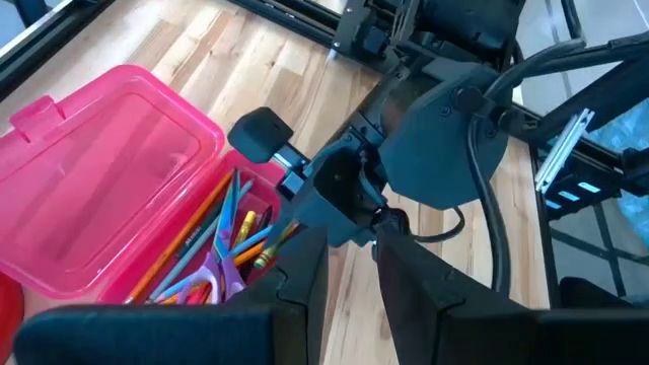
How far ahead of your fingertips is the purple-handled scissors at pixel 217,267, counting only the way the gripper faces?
approx. 6.6 in
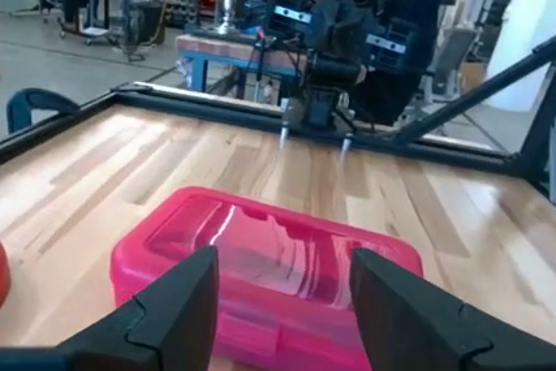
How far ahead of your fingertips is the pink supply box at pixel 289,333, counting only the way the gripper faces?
approx. 4.4 in
